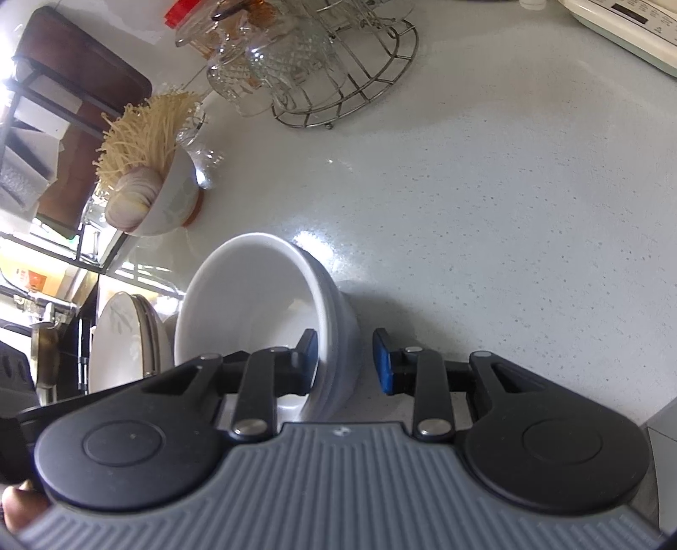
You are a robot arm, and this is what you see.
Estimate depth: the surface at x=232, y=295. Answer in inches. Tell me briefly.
6.9 inches.
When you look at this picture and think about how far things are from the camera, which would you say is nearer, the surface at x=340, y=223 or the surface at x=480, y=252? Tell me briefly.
The nearer one is the surface at x=480, y=252.
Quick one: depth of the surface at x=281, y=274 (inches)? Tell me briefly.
About 6.7 inches.
